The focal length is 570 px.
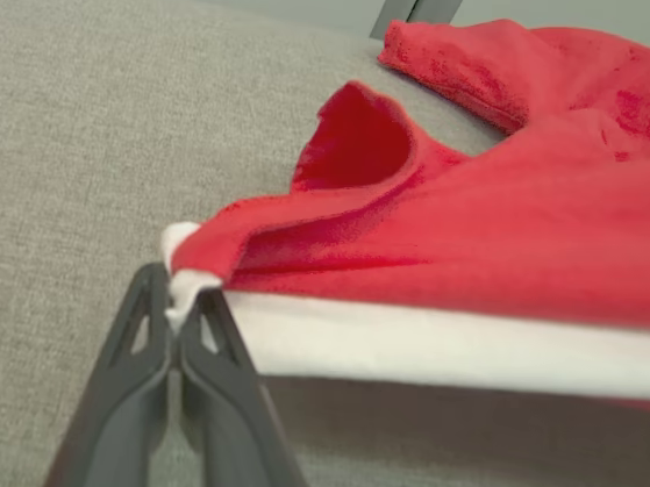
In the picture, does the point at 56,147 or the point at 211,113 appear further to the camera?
the point at 211,113

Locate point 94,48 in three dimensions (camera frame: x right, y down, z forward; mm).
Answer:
(-95, -84, 226)

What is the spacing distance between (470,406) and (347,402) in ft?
0.114

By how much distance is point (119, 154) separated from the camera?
18.3 cm

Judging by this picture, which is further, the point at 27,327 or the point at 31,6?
the point at 31,6

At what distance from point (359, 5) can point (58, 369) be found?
22.42 inches

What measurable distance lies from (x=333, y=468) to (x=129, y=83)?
6.31 inches

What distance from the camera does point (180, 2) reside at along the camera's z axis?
29.5cm

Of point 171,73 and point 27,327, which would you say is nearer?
point 27,327

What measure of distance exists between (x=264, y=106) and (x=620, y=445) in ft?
0.525

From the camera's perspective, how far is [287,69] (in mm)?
265

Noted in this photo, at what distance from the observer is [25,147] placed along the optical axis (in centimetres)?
17.0

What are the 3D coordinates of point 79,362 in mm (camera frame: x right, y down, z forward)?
(-58, 29, 129)

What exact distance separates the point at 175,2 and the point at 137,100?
112 millimetres

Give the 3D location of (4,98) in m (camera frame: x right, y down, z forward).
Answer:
(-0.113, -0.053, 0.183)

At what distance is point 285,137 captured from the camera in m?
0.222

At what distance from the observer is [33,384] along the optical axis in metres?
0.121

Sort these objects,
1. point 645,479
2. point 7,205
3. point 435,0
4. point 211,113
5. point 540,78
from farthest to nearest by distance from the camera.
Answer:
point 435,0 → point 540,78 → point 211,113 → point 645,479 → point 7,205

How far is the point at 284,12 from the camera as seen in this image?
60.1cm

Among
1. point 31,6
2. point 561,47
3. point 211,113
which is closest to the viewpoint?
point 211,113

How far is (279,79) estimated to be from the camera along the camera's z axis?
0.255 metres

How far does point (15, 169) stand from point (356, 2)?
1.697 feet

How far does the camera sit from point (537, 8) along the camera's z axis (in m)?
0.650
